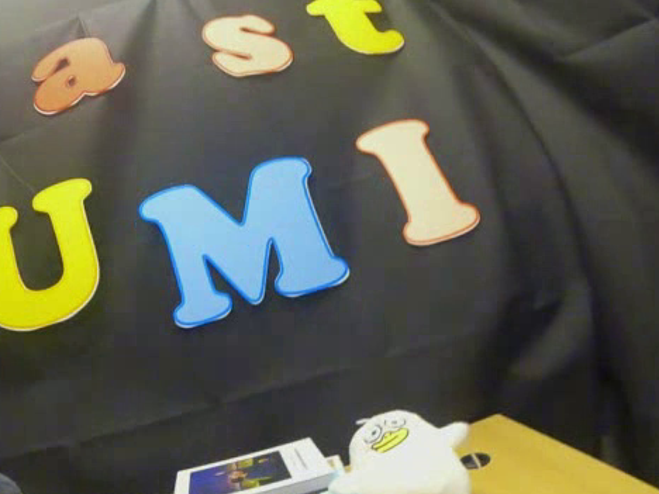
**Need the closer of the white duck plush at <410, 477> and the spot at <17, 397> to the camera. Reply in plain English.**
That would be the white duck plush at <410, 477>.

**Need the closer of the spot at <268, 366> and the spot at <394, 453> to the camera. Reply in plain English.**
That would be the spot at <394, 453>.

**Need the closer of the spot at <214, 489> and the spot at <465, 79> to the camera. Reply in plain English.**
That would be the spot at <214, 489>.

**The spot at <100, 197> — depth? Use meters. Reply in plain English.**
Maybe 0.866 metres.

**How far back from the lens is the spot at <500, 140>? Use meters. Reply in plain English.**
The camera is 0.972 metres from the spot at <500, 140>.

